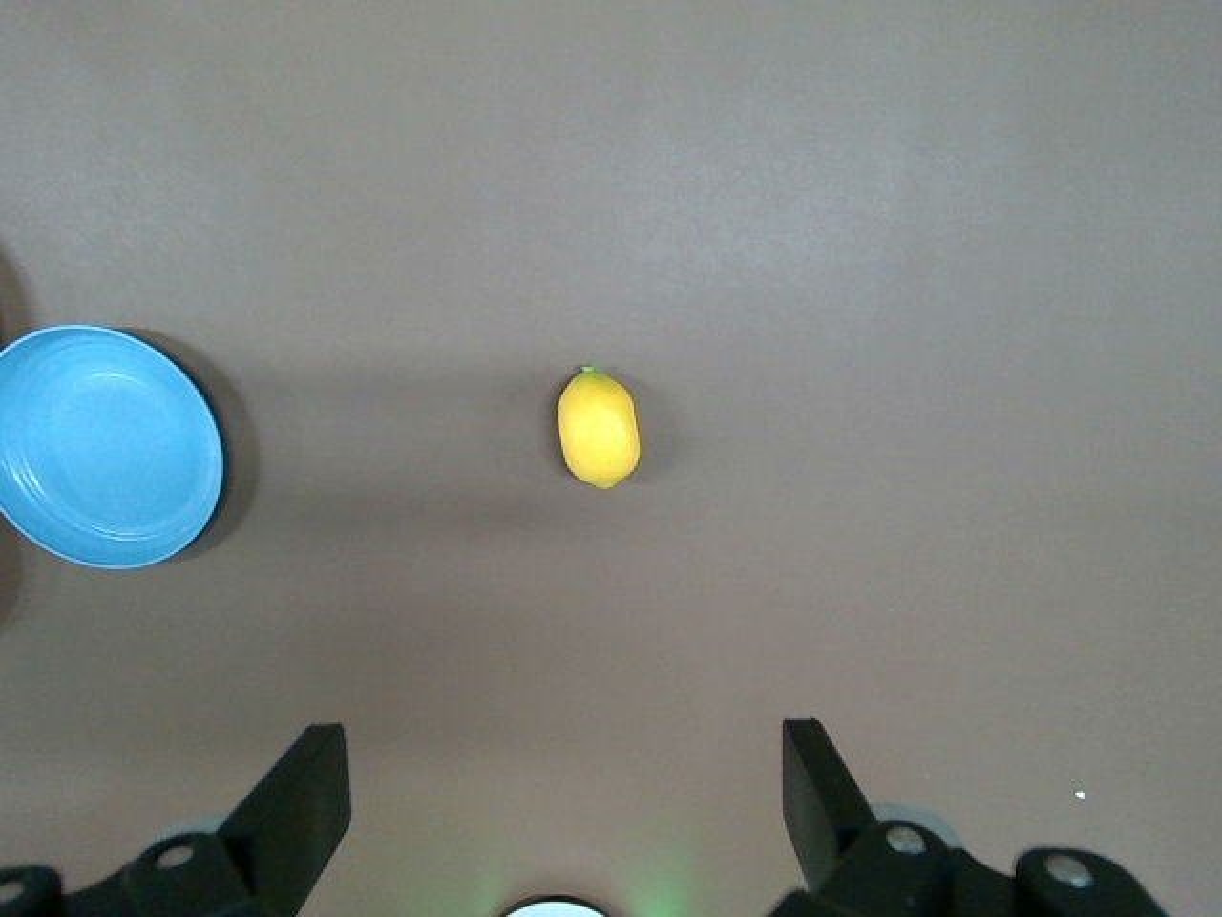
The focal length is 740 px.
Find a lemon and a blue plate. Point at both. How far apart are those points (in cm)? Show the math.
Lemon: at (596, 415), depth ≈ 54.2 cm
Blue plate: at (111, 459), depth ≈ 59.8 cm
Gap across the image ≈ 39.9 cm
Depth gap = 59.8 - 54.2 = 5.6 cm
Total distance = √(gap across the image² + depth gap²) = √(39.9² + 5.6²) = 40.3 cm
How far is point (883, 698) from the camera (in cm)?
65.2
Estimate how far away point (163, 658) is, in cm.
65.3
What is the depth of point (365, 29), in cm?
53.2
